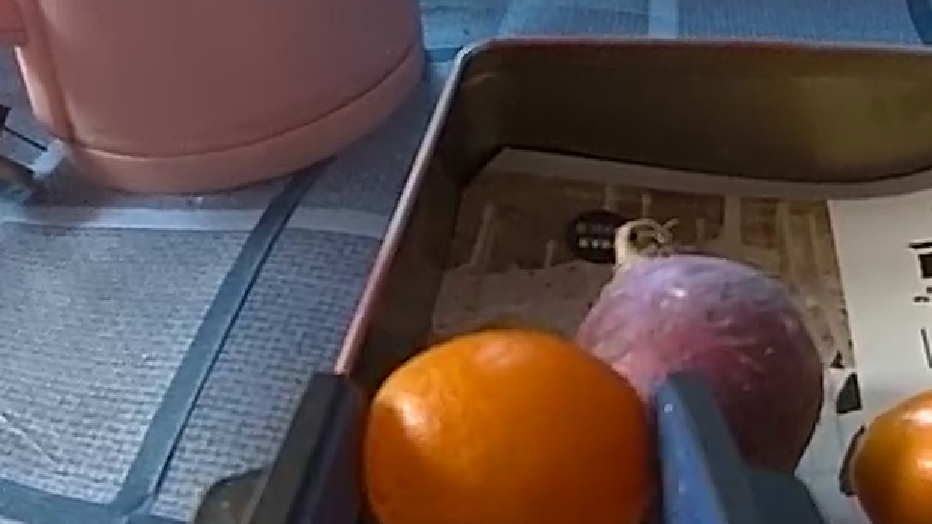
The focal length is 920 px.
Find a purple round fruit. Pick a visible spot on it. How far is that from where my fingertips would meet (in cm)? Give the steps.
Where the fingertips would meet: at (503, 406), depth: about 13.1 cm
Purple round fruit: at (708, 344), depth: about 14.1 cm
Forward = object depth - fingertip depth = 14.1 - 13.1 = 1.0 cm
Right of the fingertips: about 3.2 cm
Down from the fingertips: about -0.7 cm
Straight-line distance = sqrt(forward^2 + right^2 + down^2) = sqrt(1.0^2 + 3.2^2 + (-0.7)^2) = 3.4 cm
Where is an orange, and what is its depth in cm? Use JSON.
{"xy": [505, 457], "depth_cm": 10.9}
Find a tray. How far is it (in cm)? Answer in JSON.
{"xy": [731, 74], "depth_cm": 23.1}
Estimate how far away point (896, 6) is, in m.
0.337
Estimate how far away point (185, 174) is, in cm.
26.9
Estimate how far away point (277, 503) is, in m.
0.089
